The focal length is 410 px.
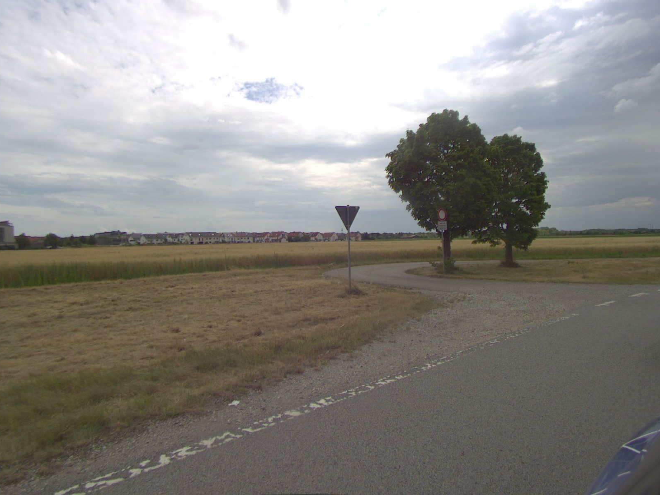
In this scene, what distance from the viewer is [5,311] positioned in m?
9.58

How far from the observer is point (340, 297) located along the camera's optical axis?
11.9 m

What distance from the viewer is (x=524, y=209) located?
1124 inches

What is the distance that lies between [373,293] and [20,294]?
39.1 ft

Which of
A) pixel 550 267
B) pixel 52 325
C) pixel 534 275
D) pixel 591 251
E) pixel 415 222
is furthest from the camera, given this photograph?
pixel 591 251

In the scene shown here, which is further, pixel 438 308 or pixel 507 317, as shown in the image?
pixel 438 308

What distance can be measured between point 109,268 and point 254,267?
321 inches

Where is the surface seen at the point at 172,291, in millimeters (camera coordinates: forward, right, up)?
(13153, -5183, -1391)

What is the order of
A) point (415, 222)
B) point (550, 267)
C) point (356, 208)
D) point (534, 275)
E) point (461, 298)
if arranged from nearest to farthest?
1. point (461, 298)
2. point (356, 208)
3. point (534, 275)
4. point (415, 222)
5. point (550, 267)

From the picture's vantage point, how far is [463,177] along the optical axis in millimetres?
21132

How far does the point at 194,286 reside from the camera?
14377mm

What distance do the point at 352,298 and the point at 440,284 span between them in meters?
5.09

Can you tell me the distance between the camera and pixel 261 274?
19173 mm

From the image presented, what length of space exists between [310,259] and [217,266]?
26.2ft

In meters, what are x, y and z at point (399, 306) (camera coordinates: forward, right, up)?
(9.88, 1.64, -1.34)

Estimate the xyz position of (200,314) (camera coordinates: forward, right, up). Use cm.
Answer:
(930, -299, -148)

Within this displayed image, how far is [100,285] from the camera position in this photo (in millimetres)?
15893

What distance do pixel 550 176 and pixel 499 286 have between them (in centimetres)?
1572

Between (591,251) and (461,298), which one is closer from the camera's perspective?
(461,298)

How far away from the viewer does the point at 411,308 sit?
10010 mm

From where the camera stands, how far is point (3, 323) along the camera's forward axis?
847 cm

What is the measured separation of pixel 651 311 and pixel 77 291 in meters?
16.6
